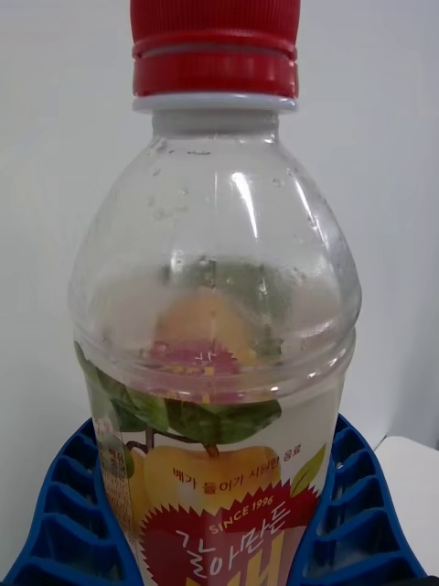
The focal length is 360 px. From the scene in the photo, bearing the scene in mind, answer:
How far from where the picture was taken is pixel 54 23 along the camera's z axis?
0.608ft

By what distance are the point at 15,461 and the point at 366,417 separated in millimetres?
603

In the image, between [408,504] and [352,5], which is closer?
[352,5]

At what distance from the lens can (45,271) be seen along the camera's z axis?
20.3cm

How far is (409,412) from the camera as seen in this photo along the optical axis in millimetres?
798

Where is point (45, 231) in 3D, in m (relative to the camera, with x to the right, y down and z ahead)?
(-0.096, -0.035, 0.198)

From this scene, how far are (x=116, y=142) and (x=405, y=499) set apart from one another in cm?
69.9

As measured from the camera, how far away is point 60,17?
7.35 inches

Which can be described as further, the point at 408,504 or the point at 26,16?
the point at 408,504

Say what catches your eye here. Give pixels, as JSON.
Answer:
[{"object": "red cap", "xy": [217, 46]}, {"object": "pale printed label", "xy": [219, 513]}]

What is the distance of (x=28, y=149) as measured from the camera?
0.613 ft

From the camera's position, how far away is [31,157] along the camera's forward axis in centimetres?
18.8

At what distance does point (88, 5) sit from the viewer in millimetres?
195

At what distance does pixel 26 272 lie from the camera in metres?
0.20

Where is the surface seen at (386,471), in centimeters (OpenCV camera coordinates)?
(31.6, 33.1, 67.0)

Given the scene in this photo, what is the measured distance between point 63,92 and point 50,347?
0.14 metres

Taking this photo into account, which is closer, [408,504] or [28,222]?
[28,222]

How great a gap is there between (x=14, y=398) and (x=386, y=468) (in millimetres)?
696
